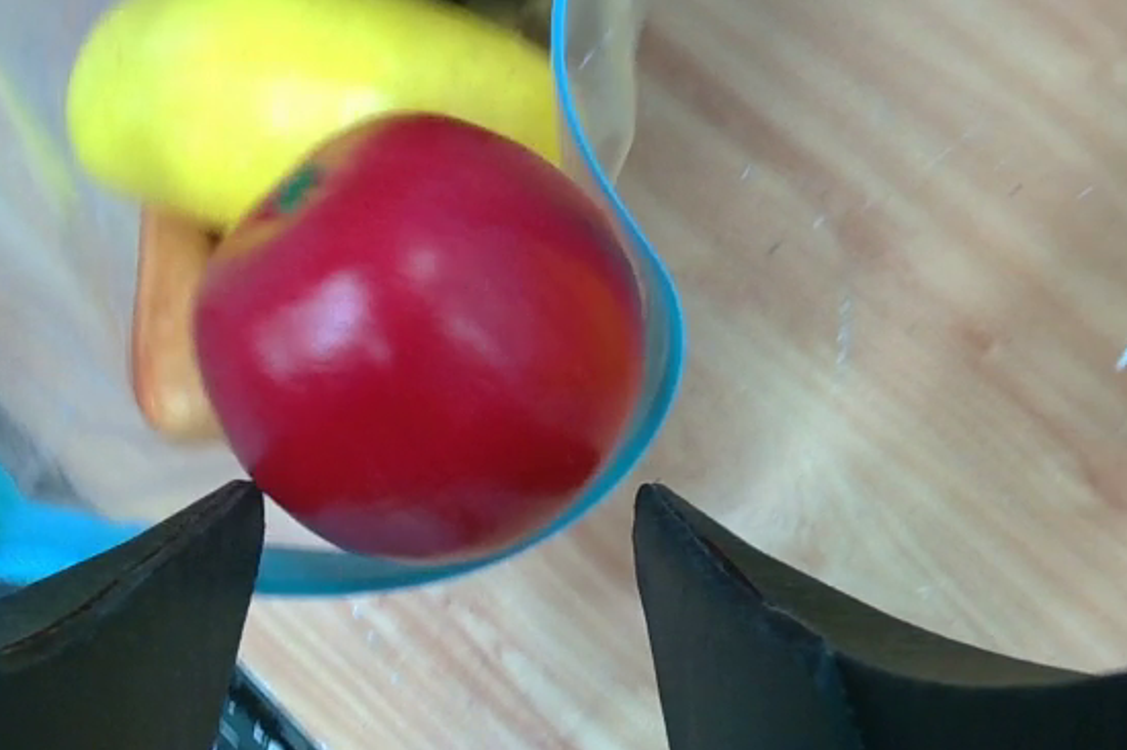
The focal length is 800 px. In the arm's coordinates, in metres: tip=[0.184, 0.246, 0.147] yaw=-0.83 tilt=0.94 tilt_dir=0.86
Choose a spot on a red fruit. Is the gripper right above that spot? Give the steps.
Red fruit: at (419, 318)
Where the gripper would land: (445, 505)
Gap right in the picture ~ 0.004 m
Gap up in the picture ~ 0.029 m
Picture right, in the arm's axes = (cos(yaw), sin(yaw)) = (cos(-0.83), sin(-0.83)) = (0.675, -0.738)
Picture up, in the arm's axes = (-sin(yaw), cos(yaw)) = (0.738, 0.675)
Move = gap right * picture right + gap up * picture up = 0.004 * (0.675, -0.738) + 0.029 * (0.738, 0.675) = (0.024, 0.017) m
Goal = tip + move = (0.184, 0.246) + (0.024, 0.017) = (0.208, 0.263) m
Distance to move = sqrt(0.024**2 + 0.017**2) = 0.029 m
Lined up (within 0.02 m)? 0.029 >= 0.02, so no
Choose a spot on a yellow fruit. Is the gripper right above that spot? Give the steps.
Yellow fruit: at (224, 68)
Where the gripper would land: (445, 505)
Gap right in the picture ~ -0.046 m
Gap up in the picture ~ 0.089 m
Picture right, in the arm's axes = (cos(yaw), sin(yaw)) = (cos(-0.83), sin(-0.83)) = (0.675, -0.738)
Picture up, in the arm's axes = (-sin(yaw), cos(yaw)) = (0.738, 0.675)
Move = gap right * picture right + gap up * picture up = -0.046 * (0.675, -0.738) + 0.089 * (0.738, 0.675) = (0.035, 0.094) m
Goal = tip + move = (0.184, 0.246) + (0.035, 0.094) = (0.219, 0.340) m
Distance to move = sqrt(0.035**2 + 0.094**2) = 0.100 m
Lined up (within 0.02 m)? 0.100 >= 0.02, so no
